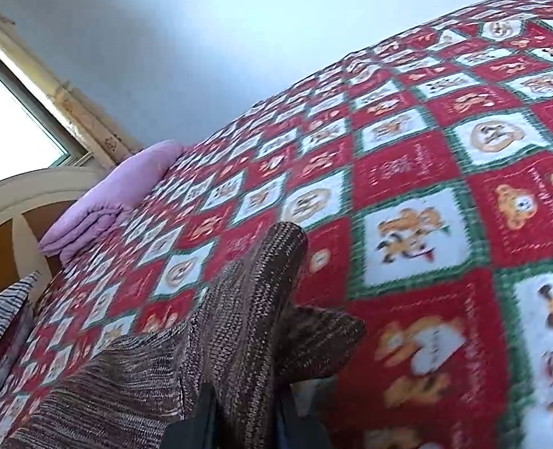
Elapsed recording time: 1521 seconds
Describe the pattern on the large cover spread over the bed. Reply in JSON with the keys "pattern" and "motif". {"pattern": "checked patchwork squares", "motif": "teddy bears"}
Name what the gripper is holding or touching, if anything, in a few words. a dark brown, flecked knit garment or cloth
10 centimeters — is the bedspread @ (523, 183) closer than that to the camera? No.
Tell me if pixel (61, 189) is beyond 200 centimeters from the camera. No.
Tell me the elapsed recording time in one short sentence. The elapsed recording time is 1521 seconds.
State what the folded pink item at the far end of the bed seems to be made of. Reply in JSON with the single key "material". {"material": "fabric"}
